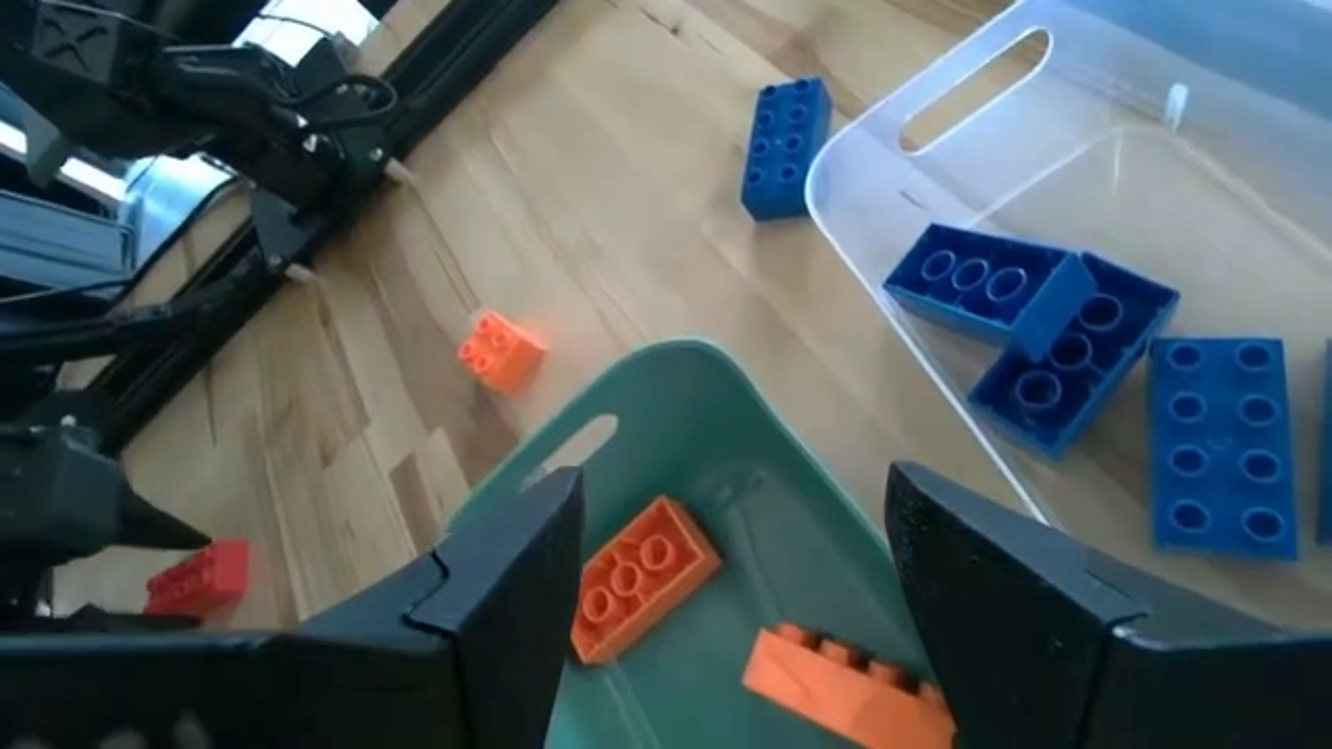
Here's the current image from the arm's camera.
> Toward the red block near [205, 581]: must the teal bin near [700, 446] shift left or right in the frame?
left
> Seen in the photo, is the blue brick near [1043, 396] positioned left or right of the teal bin near [700, 446]?
right
> Judging by depth from the camera, is the blue brick near [1043, 396] closer or farther than the red block near [205, 581]?
closer
> Moving the red block near [205, 581] toward the blue brick near [1043, 396]: up or down, as seen in the picture?
up
> If the robot picked up the teal bin near [700, 446], would it need to carry it left or right to reach the blue block near [1218, 404]?
right
